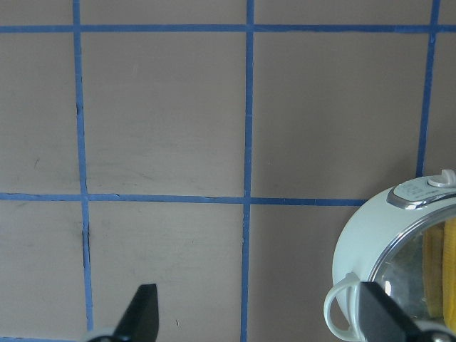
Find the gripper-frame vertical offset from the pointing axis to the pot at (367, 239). 0.040 m down
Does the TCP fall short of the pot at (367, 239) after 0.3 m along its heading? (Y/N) N
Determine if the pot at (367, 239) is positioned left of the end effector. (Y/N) N
